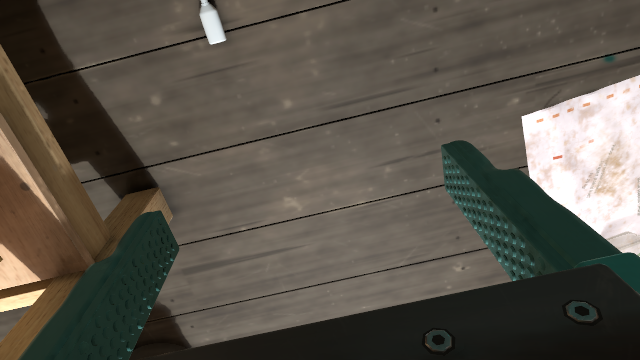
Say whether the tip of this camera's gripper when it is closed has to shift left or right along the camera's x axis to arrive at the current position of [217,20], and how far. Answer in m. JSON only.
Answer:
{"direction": "left", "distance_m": 0.156}

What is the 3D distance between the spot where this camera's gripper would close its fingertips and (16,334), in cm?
47.6

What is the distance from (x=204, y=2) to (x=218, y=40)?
58mm

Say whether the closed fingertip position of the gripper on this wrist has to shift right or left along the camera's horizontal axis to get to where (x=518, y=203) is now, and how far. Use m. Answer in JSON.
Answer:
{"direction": "right", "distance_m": 0.059}

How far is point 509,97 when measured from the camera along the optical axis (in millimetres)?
702

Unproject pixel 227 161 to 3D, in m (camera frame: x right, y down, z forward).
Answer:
(-0.176, -0.035, 0.730)

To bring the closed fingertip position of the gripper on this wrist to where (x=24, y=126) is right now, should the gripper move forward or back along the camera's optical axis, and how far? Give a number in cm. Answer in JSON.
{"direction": "forward", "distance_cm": 32.8}

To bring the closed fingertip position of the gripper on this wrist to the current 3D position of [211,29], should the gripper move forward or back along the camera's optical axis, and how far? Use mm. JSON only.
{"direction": "forward", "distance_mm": 457}

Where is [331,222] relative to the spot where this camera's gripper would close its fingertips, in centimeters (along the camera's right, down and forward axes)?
(3.1, 8.2, 65.0)

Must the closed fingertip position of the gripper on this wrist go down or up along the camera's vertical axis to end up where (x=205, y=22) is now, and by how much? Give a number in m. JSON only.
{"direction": "up", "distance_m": 0.256}

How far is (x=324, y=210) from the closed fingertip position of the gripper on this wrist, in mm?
639

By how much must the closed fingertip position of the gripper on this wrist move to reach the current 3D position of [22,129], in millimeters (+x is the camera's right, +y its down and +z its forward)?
(-363, -70, 323)

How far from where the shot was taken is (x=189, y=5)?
1.998 feet

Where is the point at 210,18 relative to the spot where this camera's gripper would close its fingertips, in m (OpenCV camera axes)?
(-0.166, -0.262, 0.450)

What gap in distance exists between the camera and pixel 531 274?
9.0 cm

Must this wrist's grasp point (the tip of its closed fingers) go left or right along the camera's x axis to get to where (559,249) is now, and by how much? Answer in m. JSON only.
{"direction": "right", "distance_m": 0.058}

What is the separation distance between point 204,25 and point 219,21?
2.5 cm

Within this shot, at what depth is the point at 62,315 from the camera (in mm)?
104

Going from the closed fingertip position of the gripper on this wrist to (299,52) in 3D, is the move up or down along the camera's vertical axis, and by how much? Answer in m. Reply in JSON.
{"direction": "up", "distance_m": 0.224}
